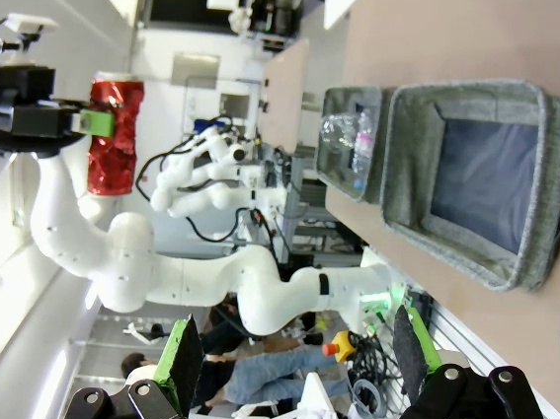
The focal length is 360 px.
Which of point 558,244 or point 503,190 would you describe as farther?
point 503,190

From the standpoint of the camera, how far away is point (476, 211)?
44.9 centimetres

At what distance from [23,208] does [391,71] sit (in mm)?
2666

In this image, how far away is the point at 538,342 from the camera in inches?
12.59

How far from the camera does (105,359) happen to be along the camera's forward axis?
3.28 m

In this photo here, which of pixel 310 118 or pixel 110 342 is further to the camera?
pixel 110 342

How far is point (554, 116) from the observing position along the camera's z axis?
0.27 meters

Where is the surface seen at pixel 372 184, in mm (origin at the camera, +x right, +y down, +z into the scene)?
(167, -45, 636)

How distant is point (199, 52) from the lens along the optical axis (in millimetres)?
5466

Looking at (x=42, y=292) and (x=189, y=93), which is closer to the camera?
(x=42, y=292)

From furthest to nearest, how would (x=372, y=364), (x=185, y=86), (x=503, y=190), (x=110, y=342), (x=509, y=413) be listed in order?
(x=185, y=86), (x=110, y=342), (x=372, y=364), (x=503, y=190), (x=509, y=413)

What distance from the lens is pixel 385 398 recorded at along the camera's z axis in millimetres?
851

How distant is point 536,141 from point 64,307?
3.70 m

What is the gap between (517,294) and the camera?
14.47 inches

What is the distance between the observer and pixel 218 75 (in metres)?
5.51

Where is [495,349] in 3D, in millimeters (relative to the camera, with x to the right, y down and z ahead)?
(281, 178, 387)

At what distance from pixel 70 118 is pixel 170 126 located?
5488 millimetres

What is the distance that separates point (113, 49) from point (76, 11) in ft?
4.90

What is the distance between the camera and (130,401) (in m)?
0.09

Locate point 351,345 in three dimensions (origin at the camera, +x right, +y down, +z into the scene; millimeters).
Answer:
(218, 412, 1033)

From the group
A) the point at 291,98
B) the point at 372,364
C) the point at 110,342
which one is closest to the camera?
the point at 372,364

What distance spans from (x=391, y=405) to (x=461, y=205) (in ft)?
2.04

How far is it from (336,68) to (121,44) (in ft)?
11.62
